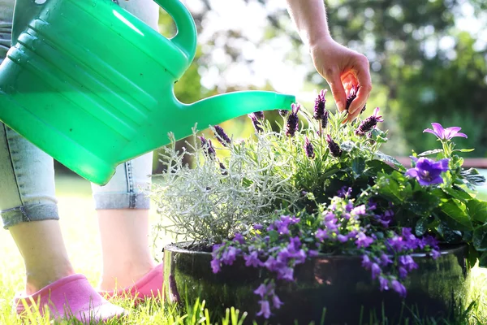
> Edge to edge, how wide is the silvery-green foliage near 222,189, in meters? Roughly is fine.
0.21 m.
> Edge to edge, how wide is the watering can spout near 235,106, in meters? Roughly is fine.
0.04 m.
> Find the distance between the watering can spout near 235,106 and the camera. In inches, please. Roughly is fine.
47 in.
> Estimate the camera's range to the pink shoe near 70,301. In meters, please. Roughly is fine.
1.34 m.
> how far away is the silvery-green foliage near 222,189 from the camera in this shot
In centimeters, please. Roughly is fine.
125 cm.
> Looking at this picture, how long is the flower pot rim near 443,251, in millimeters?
426 mm.
